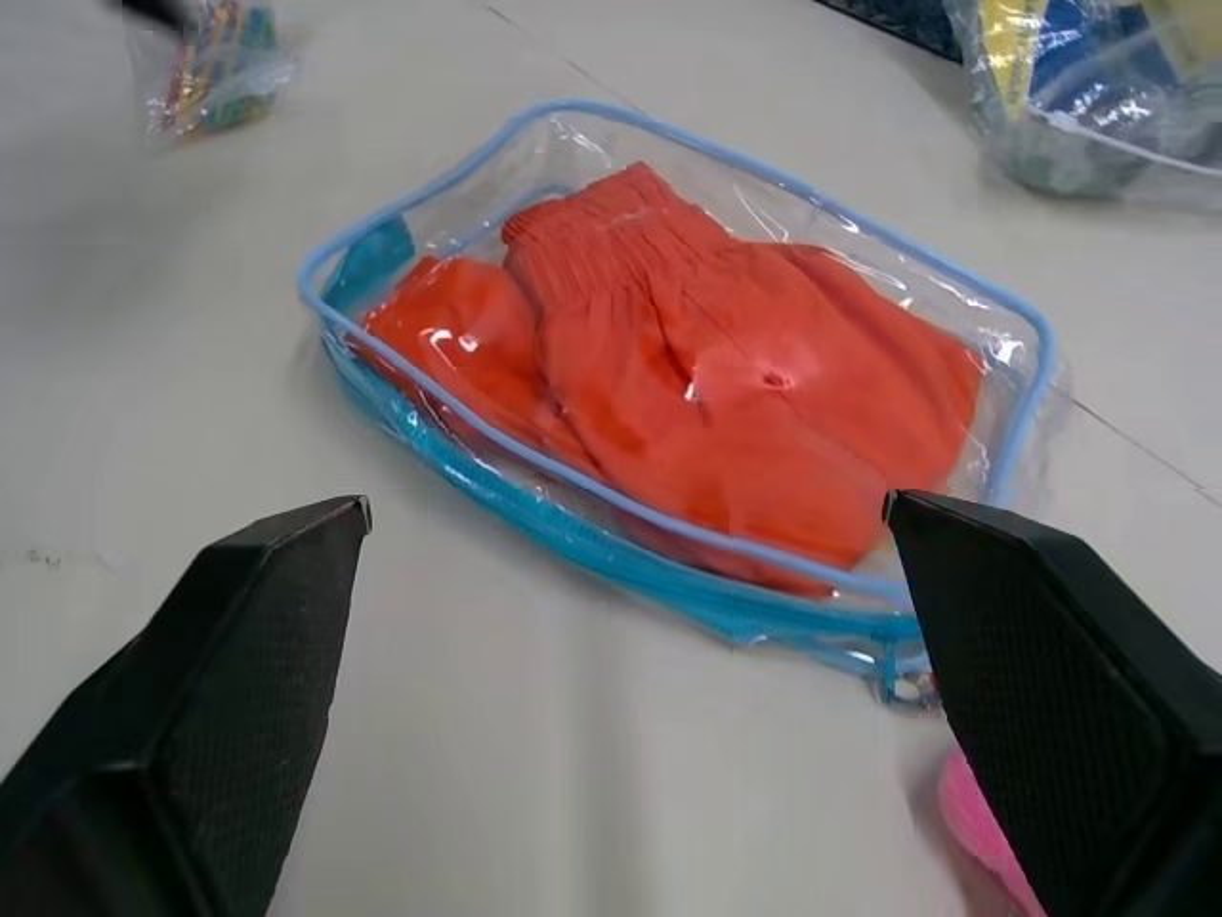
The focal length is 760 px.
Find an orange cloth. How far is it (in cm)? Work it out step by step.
Position in the image: (732, 381)
Edge pixels: (505, 260), (943, 483)
Apparent size = sqrt((943 - 505)**2 + (483 - 260)**2) = 492 px
Real size ~ 17.7 cm
Depth = focal length * real size / apparent size = 760 * 17.7 / 492 = 27.3 cm
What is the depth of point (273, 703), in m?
0.071
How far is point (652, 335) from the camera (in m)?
0.269
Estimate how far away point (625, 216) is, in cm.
30.0
